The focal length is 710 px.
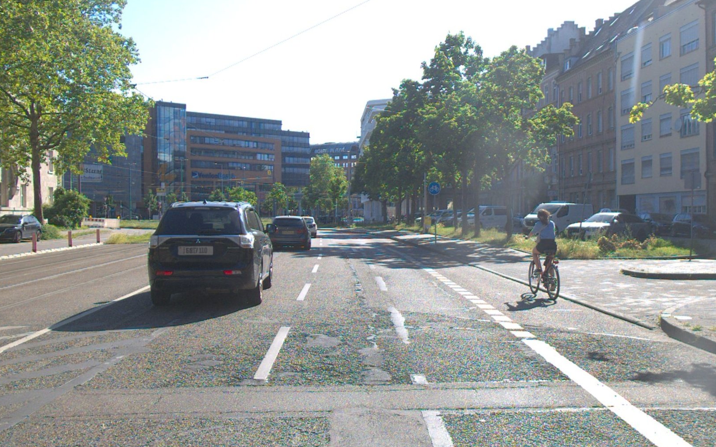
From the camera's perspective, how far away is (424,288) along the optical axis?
15066 mm

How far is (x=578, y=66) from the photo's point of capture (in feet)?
220

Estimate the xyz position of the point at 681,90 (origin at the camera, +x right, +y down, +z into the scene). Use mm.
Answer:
(5362, -2105, 11603)

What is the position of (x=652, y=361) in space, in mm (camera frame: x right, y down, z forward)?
(3290, 1473, 7868)

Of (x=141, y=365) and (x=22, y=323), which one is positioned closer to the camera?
(x=141, y=365)

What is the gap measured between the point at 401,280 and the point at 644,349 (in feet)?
27.5

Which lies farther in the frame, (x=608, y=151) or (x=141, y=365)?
(x=608, y=151)

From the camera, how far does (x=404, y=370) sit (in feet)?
23.9

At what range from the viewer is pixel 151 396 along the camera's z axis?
246 inches

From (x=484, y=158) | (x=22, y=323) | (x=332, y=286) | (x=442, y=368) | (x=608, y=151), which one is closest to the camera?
(x=442, y=368)

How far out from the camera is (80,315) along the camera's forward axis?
36.6 feet

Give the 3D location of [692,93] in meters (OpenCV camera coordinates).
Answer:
(5.54, -2.06, 11.58)

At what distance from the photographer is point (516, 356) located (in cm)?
807

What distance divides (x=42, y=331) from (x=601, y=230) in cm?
2472

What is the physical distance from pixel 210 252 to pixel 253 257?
633 millimetres

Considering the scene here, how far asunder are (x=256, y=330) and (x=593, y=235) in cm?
2312

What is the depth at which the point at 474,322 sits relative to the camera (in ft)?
34.7

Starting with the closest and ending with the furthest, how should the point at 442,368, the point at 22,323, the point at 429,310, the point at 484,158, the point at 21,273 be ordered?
1. the point at 442,368
2. the point at 22,323
3. the point at 429,310
4. the point at 21,273
5. the point at 484,158

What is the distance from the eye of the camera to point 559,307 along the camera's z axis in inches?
480

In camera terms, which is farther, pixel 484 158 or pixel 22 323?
pixel 484 158

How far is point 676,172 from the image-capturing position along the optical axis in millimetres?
49945

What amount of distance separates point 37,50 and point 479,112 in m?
19.7

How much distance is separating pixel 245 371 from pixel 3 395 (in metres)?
2.16
